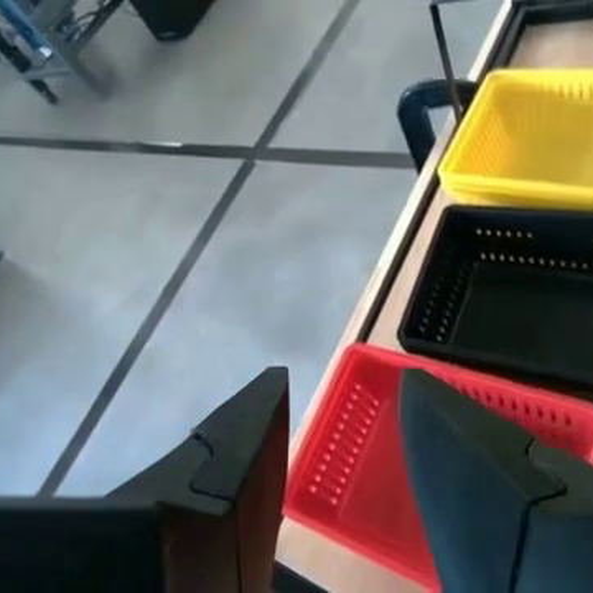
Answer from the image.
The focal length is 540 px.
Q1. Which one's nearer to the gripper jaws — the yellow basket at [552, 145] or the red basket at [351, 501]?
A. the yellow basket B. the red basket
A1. B

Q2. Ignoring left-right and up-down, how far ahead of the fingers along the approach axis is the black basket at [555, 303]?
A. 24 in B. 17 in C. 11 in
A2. C

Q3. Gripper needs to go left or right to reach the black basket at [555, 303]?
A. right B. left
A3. A

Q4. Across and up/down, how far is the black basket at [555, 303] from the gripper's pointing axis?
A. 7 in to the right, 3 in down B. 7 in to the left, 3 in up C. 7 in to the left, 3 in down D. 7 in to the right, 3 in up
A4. A

